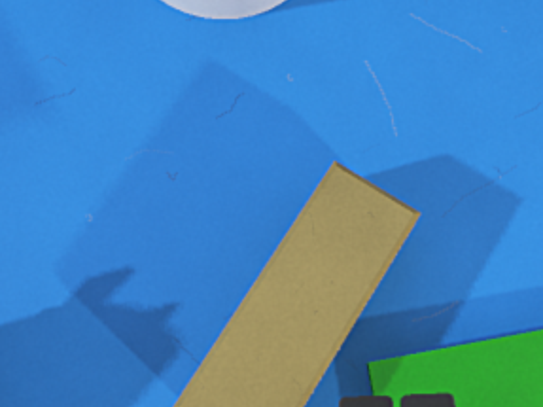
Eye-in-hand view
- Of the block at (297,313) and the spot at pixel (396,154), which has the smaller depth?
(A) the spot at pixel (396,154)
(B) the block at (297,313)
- B
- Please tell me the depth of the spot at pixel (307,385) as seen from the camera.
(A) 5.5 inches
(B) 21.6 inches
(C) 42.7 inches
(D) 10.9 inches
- A
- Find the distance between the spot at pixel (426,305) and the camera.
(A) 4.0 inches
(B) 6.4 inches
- B
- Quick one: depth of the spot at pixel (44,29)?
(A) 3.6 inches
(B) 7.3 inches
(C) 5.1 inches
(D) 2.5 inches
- B
